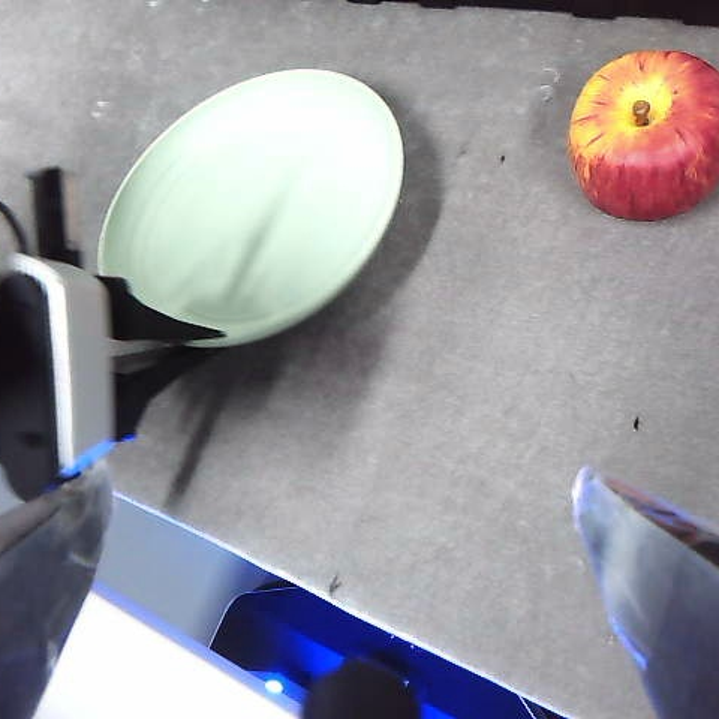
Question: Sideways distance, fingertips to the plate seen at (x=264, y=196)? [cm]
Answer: It's 5.3 centimeters left.

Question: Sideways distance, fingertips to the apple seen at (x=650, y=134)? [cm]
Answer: It's 12.8 centimeters right.

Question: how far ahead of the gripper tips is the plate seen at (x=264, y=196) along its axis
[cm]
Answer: Looks like 32.4 centimeters.

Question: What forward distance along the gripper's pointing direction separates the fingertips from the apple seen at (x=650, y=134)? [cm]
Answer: Close to 18.7 centimeters.

